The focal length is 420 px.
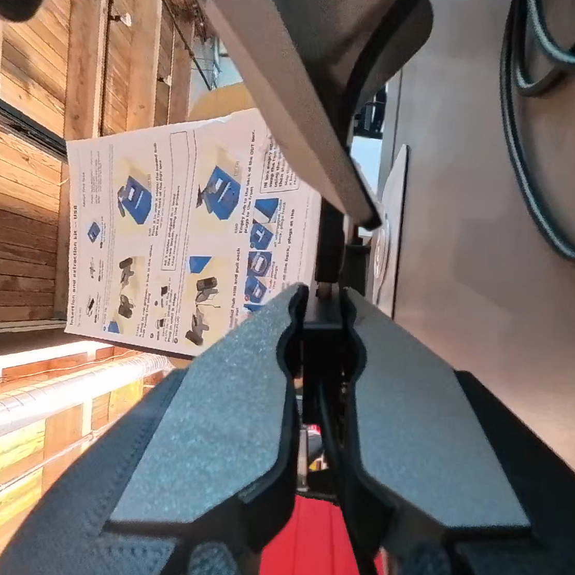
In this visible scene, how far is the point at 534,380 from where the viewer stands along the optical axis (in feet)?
0.457

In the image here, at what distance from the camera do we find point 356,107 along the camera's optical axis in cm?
13.3

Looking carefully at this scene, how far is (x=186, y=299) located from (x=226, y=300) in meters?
0.063

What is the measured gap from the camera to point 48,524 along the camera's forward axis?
6.4 centimetres

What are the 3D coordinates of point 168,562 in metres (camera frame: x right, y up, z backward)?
(-0.017, -0.039, -0.057)

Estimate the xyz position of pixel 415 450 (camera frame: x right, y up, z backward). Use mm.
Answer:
(23, -30, -71)

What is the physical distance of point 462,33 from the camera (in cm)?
29.7

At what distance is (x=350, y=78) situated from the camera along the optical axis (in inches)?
4.92

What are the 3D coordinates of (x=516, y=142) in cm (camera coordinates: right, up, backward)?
(9.6, 5.9, -17.3)

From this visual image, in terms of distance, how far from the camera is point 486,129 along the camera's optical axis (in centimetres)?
22.5

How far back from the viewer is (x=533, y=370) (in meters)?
0.140

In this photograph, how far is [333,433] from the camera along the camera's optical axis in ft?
0.346

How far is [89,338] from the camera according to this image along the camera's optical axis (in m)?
0.637
